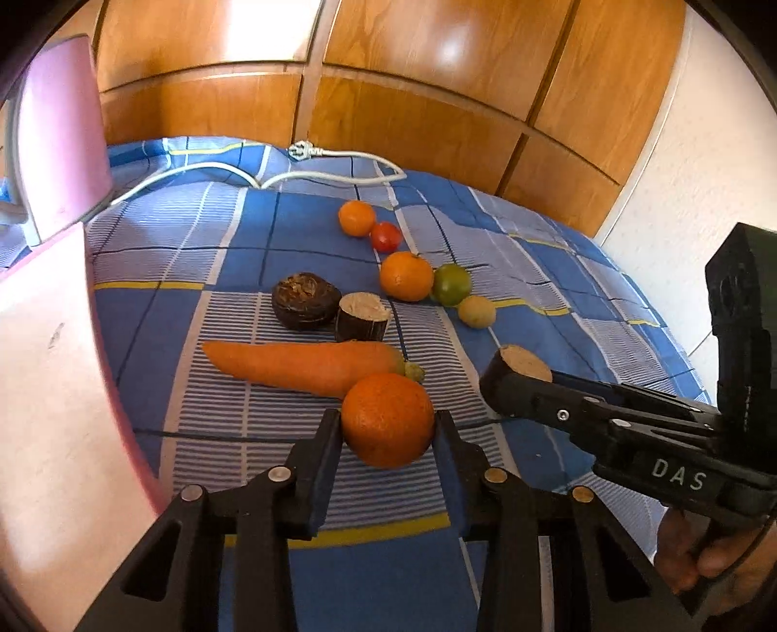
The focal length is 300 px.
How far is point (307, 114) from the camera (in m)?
0.340
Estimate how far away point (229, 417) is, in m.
0.125
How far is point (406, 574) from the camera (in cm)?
9.8
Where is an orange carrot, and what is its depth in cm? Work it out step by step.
Position in the image: (328, 369)
Opposite edges: (312, 342), (312, 393)
Span in pixels = 393 - 342 = 51 px
True span ≈ 2.4 cm
Depth = focal length × true span / span in pixels = 300 × 2.4 / 51 = 14.1 cm
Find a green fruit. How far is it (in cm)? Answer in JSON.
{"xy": [451, 286], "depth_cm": 22.1}
